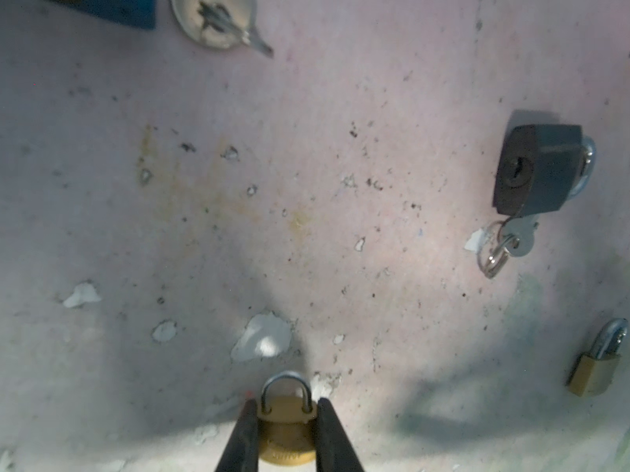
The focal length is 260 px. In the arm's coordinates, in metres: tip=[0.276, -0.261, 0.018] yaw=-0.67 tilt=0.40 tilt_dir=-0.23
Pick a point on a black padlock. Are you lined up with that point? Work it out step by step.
Black padlock: at (545, 166)
Spot straight below the gripper: (282, 411)
Error right in the image ≈ 0.104 m
Error up in the image ≈ 0.078 m
Image right, in the arm's axes = (cos(yaw), sin(yaw)) = (cos(-0.67), sin(-0.67)) = (0.784, -0.621)
Image up, in the arm's axes = (-sin(yaw), cos(yaw)) = (0.621, 0.784)
Move = error right × image right + error up × image up = 0.104 × (0.784, -0.621) + 0.078 × (0.621, 0.784) = (0.130, -0.003) m
Goal = tip + move = (0.276, -0.261) + (0.130, -0.003) = (0.406, -0.264) m
Distance to move = √(0.130² + (-0.003)²) = 0.130 m
Lined up (within 0.02 m)? 0.130 ≥ 0.02, so no
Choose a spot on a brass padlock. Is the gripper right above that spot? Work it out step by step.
Brass padlock: at (590, 380)
Spot straight below the gripper: (282, 411)
Error right in the image ≈ 0.217 m
Error up in the image ≈ -0.047 m, ignoring height (the point only appears above the landing spot because of the viewpoint)
Image right, in the arm's axes = (cos(yaw), sin(yaw)) = (cos(-0.67), sin(-0.67)) = (0.784, -0.621)
Image up, in the arm's axes = (-sin(yaw), cos(yaw)) = (0.621, 0.784)
Move = error right × image right + error up × image up = 0.217 × (0.784, -0.621) + (-0.047) × (0.621, 0.784) = (0.141, -0.172) m
Goal = tip + move = (0.276, -0.261) + (0.141, -0.172) = (0.417, -0.433) m
Distance to move = √(0.141² + (-0.172)²) = 0.222 m
Lined up (within 0.02 m)? 0.222 ≥ 0.02, so no
